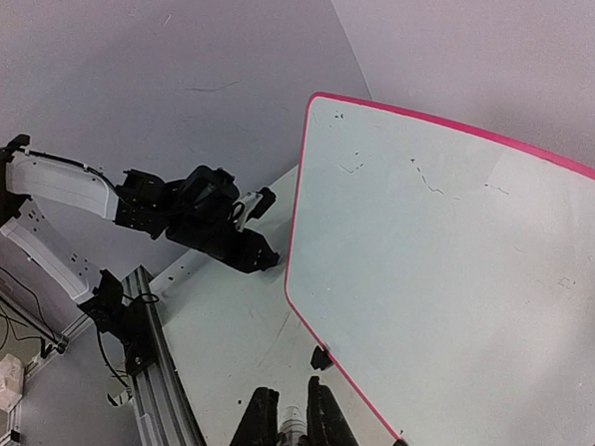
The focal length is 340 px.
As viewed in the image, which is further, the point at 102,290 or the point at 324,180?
the point at 102,290

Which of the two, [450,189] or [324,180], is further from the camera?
[324,180]

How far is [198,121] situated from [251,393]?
1.834 ft

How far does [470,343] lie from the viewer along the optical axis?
224mm

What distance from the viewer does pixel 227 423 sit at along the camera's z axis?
41.8 cm

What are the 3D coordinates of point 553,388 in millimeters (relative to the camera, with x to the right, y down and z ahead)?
(164, 104, 159)

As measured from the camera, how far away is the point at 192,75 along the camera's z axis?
667 millimetres

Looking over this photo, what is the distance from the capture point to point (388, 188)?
295 mm

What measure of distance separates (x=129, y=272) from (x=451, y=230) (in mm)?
745

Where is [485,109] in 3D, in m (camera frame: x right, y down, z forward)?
(0.378, -0.229, 0.596)

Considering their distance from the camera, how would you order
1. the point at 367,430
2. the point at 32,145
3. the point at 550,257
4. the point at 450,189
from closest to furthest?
the point at 550,257
the point at 450,189
the point at 367,430
the point at 32,145

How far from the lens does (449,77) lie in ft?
2.042

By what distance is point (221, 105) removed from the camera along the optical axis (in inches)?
28.48

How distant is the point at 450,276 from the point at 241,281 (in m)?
0.447

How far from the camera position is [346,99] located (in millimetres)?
336

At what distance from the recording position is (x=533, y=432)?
16.7 cm

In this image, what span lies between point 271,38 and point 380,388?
731 millimetres

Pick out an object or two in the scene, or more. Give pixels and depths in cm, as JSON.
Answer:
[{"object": "marker", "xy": [291, 433], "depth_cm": 7.5}]
